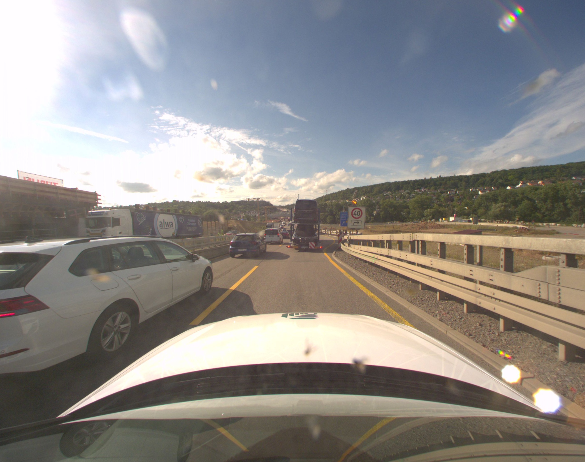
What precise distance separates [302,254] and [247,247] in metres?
3.82

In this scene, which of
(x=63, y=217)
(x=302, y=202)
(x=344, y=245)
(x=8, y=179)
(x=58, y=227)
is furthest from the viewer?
(x=63, y=217)

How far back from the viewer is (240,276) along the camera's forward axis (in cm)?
746

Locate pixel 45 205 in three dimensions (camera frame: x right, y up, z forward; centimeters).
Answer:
(-2450, 233, 2136)

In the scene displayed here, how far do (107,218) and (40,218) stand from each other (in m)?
9.53

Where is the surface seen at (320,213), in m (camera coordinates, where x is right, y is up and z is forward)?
(2.04, 1.38, 18.93)

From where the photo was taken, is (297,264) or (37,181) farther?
(37,181)

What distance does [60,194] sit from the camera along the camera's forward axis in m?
21.3

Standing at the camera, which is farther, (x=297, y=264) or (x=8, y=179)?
(x=8, y=179)

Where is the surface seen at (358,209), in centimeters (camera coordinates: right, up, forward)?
(449, 147, 1576)

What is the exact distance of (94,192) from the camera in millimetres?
25081

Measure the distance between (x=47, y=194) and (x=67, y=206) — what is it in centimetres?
367

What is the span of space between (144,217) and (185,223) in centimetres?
749

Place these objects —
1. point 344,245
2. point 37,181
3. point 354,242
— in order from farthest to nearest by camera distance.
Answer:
point 37,181 > point 344,245 > point 354,242

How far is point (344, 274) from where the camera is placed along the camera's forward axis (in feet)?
24.8

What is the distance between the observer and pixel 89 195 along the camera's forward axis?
2440 cm

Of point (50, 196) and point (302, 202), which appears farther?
point (50, 196)

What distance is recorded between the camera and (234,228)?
7399 cm

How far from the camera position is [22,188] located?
18.3 metres

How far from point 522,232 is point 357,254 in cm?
10517

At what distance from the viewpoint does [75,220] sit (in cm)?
2382

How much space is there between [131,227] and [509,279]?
89.7ft

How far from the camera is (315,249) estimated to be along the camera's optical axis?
15.5 meters
